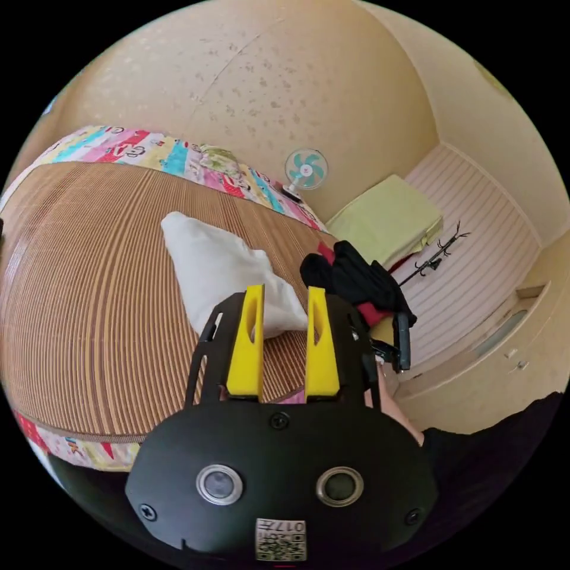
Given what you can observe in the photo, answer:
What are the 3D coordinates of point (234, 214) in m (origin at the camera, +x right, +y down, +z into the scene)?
(-0.207, -0.306, 0.614)

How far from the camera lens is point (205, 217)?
490mm

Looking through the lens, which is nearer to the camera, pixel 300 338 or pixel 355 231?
pixel 300 338

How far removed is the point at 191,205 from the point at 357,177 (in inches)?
81.80

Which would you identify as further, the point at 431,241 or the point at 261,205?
the point at 431,241

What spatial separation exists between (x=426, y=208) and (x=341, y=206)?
45.07 inches

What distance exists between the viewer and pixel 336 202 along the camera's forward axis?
1.996 meters

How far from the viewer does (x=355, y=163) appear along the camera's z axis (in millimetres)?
1542

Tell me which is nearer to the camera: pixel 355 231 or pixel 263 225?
pixel 263 225

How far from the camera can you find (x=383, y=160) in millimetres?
1539

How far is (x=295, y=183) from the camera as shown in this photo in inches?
52.93

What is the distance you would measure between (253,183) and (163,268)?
1.027 m

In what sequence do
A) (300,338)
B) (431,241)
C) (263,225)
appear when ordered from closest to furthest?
(300,338), (263,225), (431,241)

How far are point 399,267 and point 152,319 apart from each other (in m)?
2.620

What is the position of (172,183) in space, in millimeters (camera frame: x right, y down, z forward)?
(-443, -418, 481)

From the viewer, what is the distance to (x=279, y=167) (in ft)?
4.513

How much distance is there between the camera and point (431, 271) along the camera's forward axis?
5.733 feet

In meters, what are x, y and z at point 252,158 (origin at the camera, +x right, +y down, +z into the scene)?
(-0.308, -1.180, 1.207)

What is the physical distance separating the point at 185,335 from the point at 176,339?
1.8cm

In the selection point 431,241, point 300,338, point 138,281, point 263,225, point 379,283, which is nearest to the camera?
point 138,281

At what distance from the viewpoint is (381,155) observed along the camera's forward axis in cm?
148.4

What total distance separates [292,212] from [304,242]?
0.385 metres

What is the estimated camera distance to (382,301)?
51.1 cm
